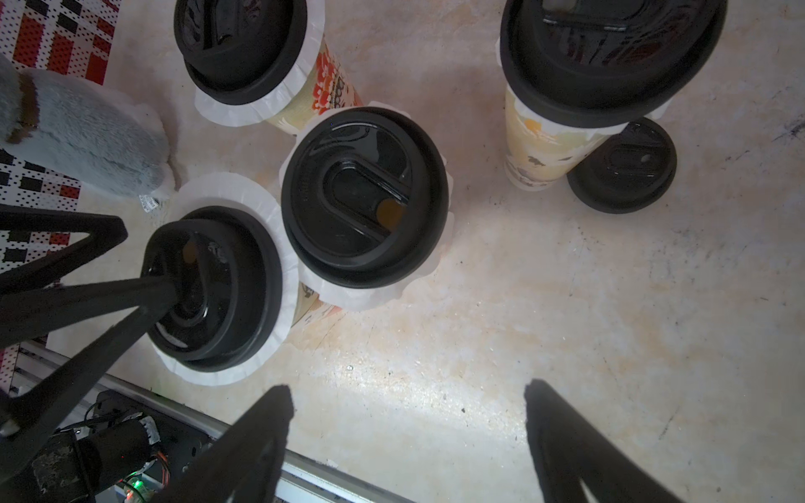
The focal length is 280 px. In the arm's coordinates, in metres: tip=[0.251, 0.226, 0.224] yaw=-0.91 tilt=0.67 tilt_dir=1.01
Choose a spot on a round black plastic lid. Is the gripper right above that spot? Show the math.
Round black plastic lid: at (621, 179)
Where the gripper would land: (460, 330)
Offset right in the picture ≈ 0.153 m
Offset up in the picture ≈ 0.135 m
Picture right, in the arm's axes = (cos(yaw), sin(yaw)) = (cos(-0.91), sin(-0.91)) = (0.614, -0.790)
Picture up, in the arm's axes = (-sin(yaw), cos(yaw)) = (0.790, 0.614)
Move = offset right × picture right + offset up × picture up = 0.153 × (0.614, -0.790) + 0.135 × (0.790, 0.614) = (0.201, -0.038) m
Goal = tip + move = (0.251, 0.226) + (0.201, -0.038) = (0.452, 0.188) m
Distance to move = √(0.201² + (-0.038)²) = 0.205 m
Lined up (within 0.02 m)? 0.205 ≥ 0.02, so no
